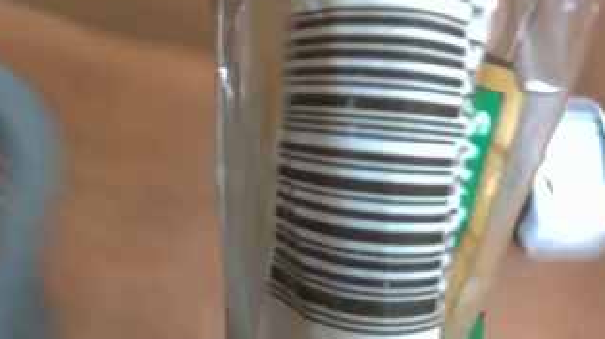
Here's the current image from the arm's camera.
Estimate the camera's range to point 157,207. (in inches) The depth is 23.3 inches.
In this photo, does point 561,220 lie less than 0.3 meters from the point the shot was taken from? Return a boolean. false
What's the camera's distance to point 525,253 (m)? Looks like 0.626 meters.
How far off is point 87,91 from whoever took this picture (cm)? Close to 65.5 centimeters.
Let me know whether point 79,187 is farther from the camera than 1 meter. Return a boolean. false
